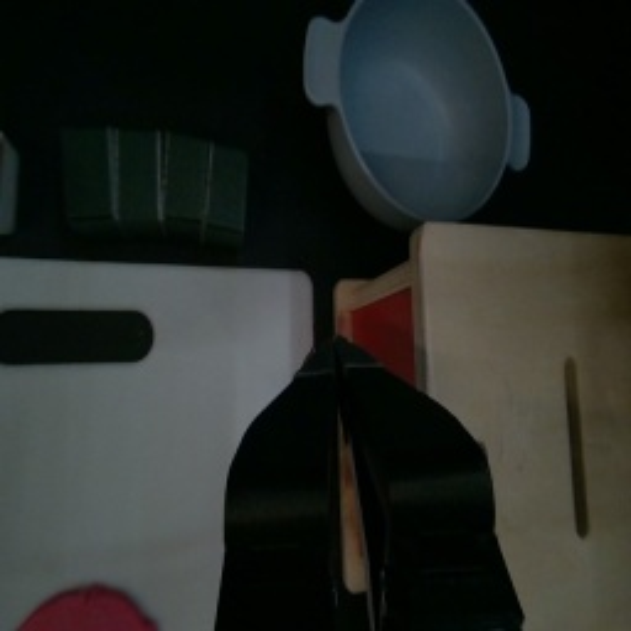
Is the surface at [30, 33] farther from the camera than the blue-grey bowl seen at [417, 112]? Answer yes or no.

no

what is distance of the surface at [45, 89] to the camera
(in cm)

22.8

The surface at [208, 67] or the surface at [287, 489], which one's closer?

surface at [287, 489]

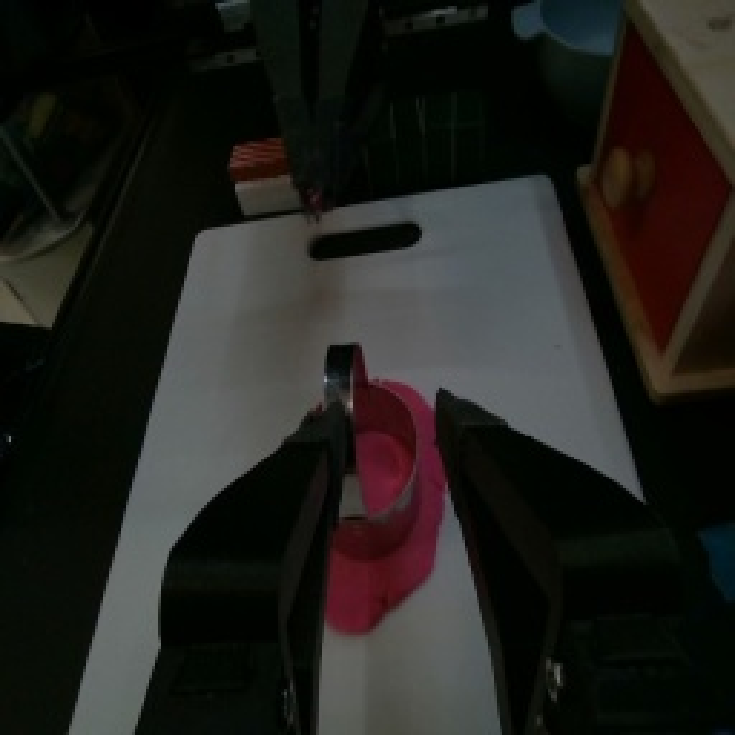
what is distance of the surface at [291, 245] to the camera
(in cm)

33.6

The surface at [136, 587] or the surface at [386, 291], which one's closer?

surface at [136, 587]

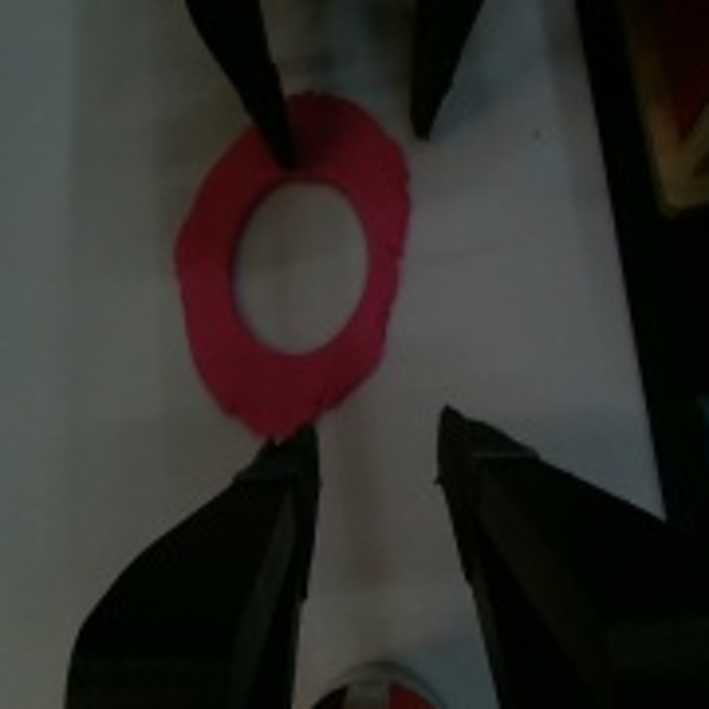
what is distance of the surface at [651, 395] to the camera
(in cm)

20.8

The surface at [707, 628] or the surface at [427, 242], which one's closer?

surface at [707, 628]

